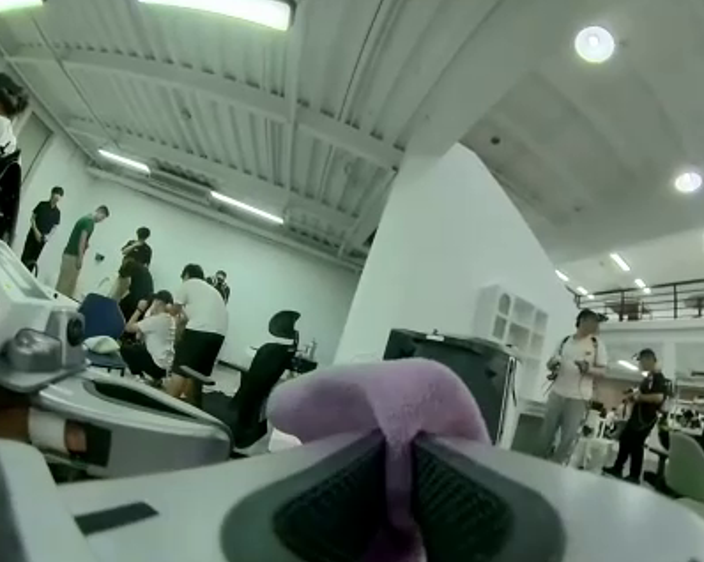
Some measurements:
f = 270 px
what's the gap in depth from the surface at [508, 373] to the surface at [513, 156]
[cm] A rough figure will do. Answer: 386 centimeters
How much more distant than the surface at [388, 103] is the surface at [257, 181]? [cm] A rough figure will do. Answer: 181 centimeters
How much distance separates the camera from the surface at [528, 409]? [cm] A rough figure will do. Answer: 207 centimeters
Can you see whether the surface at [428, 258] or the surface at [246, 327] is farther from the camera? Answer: The surface at [246, 327]
